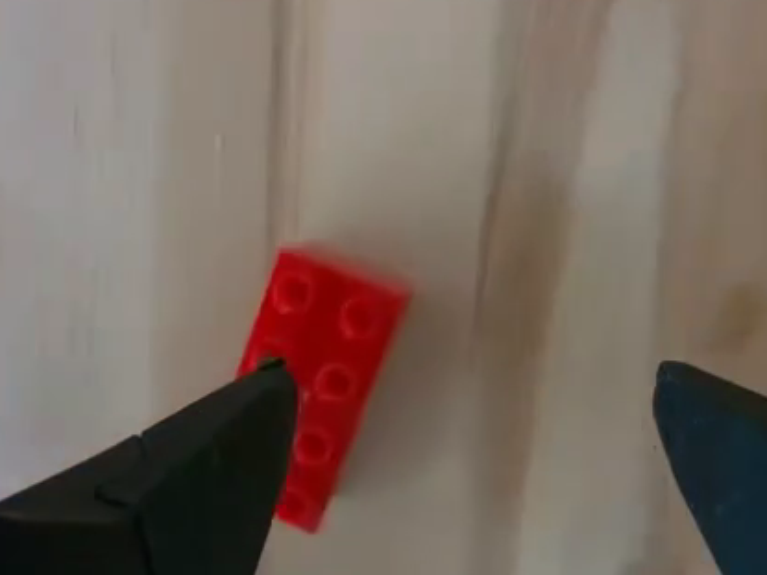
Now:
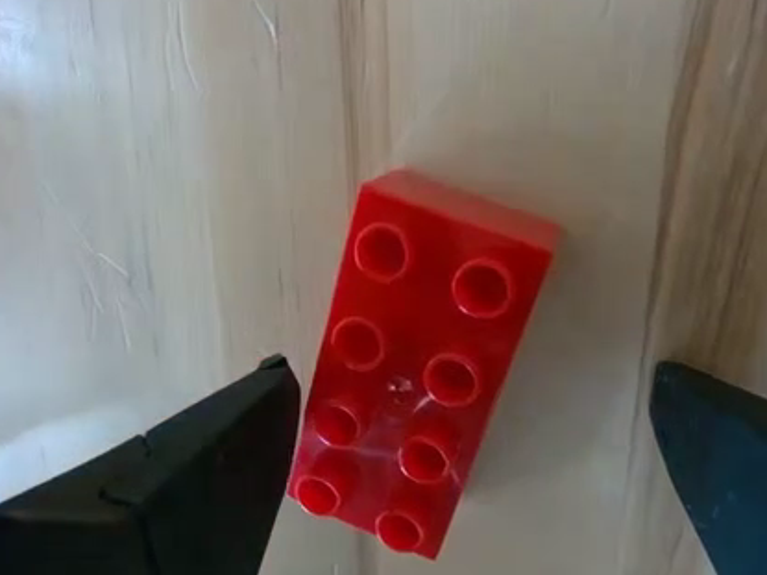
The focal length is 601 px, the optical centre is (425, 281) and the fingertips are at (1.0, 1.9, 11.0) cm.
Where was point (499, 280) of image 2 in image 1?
[372, 313]
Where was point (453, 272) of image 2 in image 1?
[341, 306]
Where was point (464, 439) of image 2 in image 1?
[342, 429]
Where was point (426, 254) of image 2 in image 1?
[322, 295]
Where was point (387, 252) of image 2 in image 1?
[295, 293]
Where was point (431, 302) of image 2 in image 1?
[324, 328]
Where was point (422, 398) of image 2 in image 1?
[313, 398]
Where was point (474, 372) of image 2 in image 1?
[352, 377]
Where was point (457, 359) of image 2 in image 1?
[341, 367]
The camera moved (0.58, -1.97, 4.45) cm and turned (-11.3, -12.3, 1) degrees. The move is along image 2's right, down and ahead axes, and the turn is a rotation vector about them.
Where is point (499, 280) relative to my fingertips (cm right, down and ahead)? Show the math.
Match in image 1: (372, 313)
Lens distortion: small
Without the rotation = (372, 313) rotated by (11.3, 12.3, -1) degrees = (502, 193)
Parallax in y = 193 − 280 = -87 px
Pixels from centre = 193 − 281 = -88 px
Depth = (focal length × move down − pixels from centre × move ahead) ÷ parallax = (601 × (-1.97) − (-88) × 4.45) ÷ (-87) = (-1183.97 − (-391.6)) ÷ (-87) = -792.37 ÷ (-87) = 9.1 cm
Right of the camera = (x − centre x) × depth ÷ focal length = (499 − 425) × 9.1 ÷ 601 = 1.1 cm
Down from the camera = (y − centre y) × depth ÷ focal length = (280 − 281) × 9.1 ÷ 601 = 0.0 cm
Offset = (right, down, depth) − fingertips = (1.1, 0.0, 9.1) − (1.0, 1.9, 11.0) = (0.1, -1.9, -1.9) cm
If I closed now, would that point be between the fingertips? no
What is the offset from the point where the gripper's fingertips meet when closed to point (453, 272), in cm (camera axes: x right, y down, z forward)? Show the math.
Match in image 1: (341, 306)
Lens distortion: small
Without the rotation = (341, 306) rotated by (11.3, 12.3, -1) degrees = (470, 187)
Parallax in y = 187 − 272 = -85 px
Pixels from centre = 187 − 281 = -94 px
Depth = (focal length × move down − pixels from centre × move ahead) ÷ parallax = (601 × (-1.97) − (-94) × 4.45) ÷ (-85) = (-1183.97 − (-418.3)) ÷ (-85) = -765.67 ÷ (-85) = 9.0 cm
Right of the camera = (x − centre x) × depth ÷ focal length = (453 − 425) × 9.0 ÷ 601 = 0.4 cm
Down from the camera = (y − centre y) × depth ÷ focal length = (272 − 281) × 9.0 ÷ 601 = -0.1 cm
Offset = (right, down, depth) − fingertips = (0.4, -0.1, 9.0) − (1.0, 1.9, 11.0) = (-0.6, -2.0, -2.0) cm
If I closed now, would that point be between the fingertips? no
